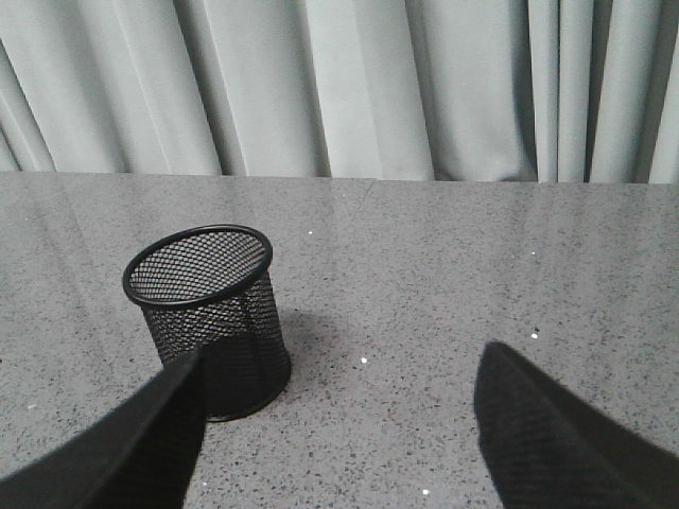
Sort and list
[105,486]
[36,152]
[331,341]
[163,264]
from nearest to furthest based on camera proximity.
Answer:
[105,486] < [163,264] < [331,341] < [36,152]

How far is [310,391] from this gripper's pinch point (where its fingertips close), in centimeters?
24.2

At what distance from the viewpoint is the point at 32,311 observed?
463 mm

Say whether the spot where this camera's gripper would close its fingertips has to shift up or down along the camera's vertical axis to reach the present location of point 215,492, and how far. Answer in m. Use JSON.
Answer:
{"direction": "down", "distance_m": 0.106}

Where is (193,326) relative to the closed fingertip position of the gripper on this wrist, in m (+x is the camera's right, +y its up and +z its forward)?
(-0.086, -0.015, 0.178)

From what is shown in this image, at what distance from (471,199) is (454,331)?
222mm

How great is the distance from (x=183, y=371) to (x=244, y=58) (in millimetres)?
564

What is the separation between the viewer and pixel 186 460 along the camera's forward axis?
0.317 feet

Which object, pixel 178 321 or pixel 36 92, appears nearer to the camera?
pixel 178 321

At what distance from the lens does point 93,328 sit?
0.433 meters

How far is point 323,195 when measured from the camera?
24.22 inches

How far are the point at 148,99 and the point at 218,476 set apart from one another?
512 mm

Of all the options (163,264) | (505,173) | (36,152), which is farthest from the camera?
(36,152)

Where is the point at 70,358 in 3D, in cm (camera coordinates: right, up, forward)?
(-20.9, -8.8, 40.1)

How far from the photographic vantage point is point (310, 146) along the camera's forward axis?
0.669 metres

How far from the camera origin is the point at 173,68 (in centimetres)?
64.0

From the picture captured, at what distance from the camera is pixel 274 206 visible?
0.603 metres

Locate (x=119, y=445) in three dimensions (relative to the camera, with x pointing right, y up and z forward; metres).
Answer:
(-0.032, -0.029, 0.076)

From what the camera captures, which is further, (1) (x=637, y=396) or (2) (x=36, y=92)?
(2) (x=36, y=92)

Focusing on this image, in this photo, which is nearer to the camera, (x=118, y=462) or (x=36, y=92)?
(x=118, y=462)

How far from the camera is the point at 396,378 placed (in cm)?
35.1

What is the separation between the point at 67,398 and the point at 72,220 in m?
0.322

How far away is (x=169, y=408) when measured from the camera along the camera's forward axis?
88mm

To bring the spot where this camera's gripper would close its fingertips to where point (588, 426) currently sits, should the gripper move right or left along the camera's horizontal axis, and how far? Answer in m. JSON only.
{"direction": "right", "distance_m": 0.036}

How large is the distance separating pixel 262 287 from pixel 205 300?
0.040 m

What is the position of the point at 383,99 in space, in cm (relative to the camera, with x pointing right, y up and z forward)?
(4.5, 16.2, 58.4)

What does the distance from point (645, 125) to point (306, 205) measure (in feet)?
1.245
